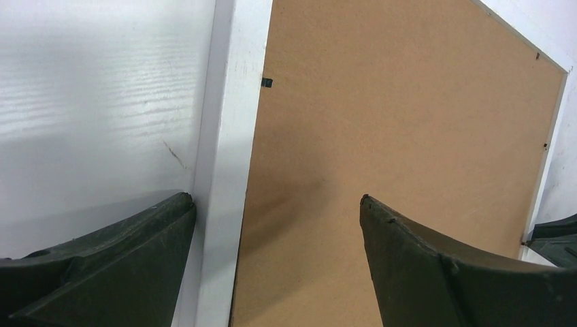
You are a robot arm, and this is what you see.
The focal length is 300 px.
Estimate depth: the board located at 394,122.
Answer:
Roughly 207 millimetres.
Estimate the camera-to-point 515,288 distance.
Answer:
Roughly 47 millimetres.
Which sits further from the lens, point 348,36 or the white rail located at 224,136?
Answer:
Point 348,36.
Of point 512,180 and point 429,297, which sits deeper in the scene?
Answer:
Point 512,180.
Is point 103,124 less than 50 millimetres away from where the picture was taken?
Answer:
No.
